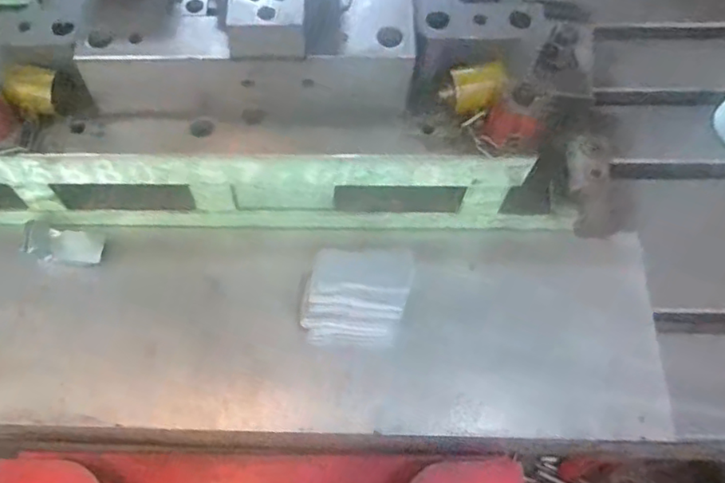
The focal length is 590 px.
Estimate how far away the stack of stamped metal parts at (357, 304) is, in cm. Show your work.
Endpoints: (301, 295), (410, 294)
Physical size ≈ 10.4 cm
Size in pixels = √((410 − 301)² + (295 − 294)²) = 109 px
Distance = focal length × physical size / size in pixels = 590 × 10.4 / 109 = 56.3 cm
